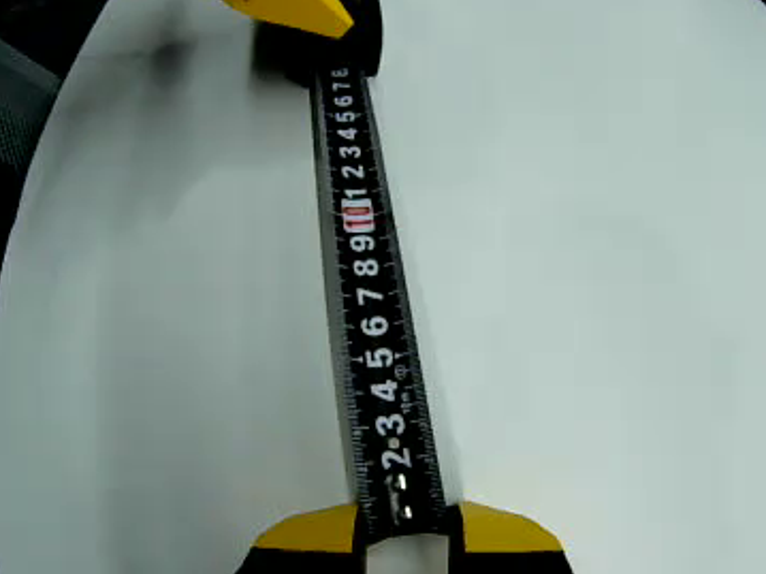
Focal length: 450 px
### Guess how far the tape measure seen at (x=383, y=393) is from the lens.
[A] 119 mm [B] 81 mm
[A]

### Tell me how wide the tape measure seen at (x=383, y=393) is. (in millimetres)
23 mm

